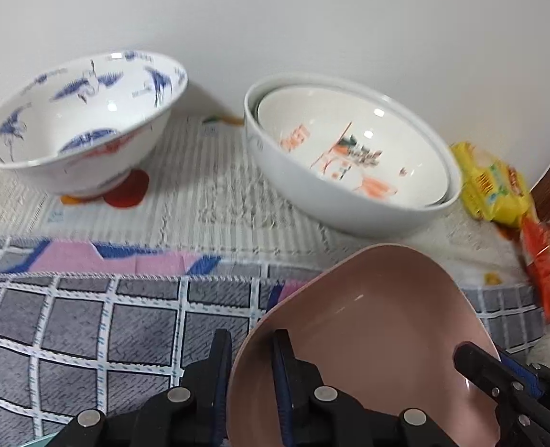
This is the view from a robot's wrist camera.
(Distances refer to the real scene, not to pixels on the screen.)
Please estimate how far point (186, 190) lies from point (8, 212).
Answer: 7 in
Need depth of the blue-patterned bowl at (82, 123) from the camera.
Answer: 9 in
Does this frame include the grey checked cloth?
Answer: Yep
